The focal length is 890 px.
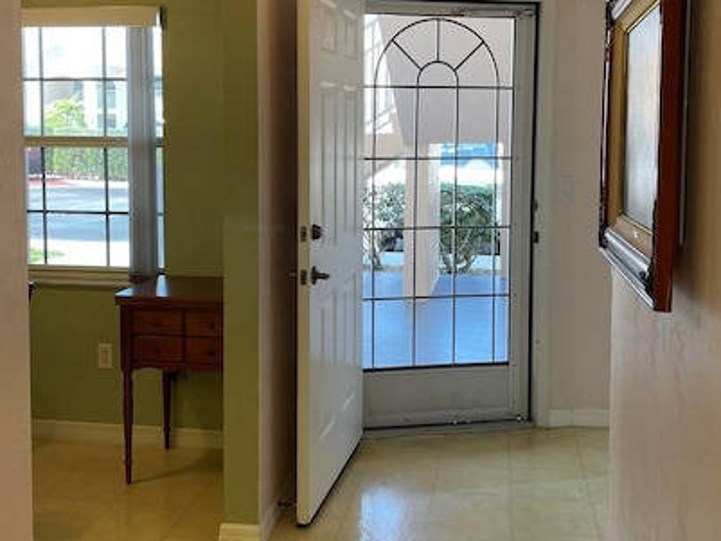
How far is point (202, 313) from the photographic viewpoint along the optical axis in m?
3.35

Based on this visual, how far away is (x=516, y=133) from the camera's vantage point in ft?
13.1

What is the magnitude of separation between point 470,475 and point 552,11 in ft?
6.59

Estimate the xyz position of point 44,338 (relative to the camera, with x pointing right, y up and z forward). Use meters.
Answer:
(-1.40, -0.30, 3.95)

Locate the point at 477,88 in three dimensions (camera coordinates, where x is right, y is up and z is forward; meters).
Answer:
(0.53, 0.82, 3.96)

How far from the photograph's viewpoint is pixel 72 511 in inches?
130

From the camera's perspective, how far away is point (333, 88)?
126 inches

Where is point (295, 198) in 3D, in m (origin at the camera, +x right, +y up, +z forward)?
(-0.24, 0.27, 3.30)

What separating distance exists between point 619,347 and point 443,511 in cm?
126

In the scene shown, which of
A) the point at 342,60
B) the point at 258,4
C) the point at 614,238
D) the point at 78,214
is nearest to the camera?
the point at 614,238

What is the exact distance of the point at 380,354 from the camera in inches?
162

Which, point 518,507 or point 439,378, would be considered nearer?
point 518,507

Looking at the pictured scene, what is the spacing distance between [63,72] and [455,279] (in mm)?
1977

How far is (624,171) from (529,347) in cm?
231

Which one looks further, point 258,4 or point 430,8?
point 430,8

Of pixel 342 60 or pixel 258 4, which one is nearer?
pixel 258 4

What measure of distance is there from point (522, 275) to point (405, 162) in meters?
0.76

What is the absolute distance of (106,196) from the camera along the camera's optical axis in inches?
152

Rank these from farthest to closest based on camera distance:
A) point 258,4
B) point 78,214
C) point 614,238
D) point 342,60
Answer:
point 78,214
point 342,60
point 258,4
point 614,238

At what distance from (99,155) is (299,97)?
1.33 m

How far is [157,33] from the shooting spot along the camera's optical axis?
3665 mm

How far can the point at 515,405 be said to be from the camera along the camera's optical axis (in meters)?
4.23

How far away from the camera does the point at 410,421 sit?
4.15 meters
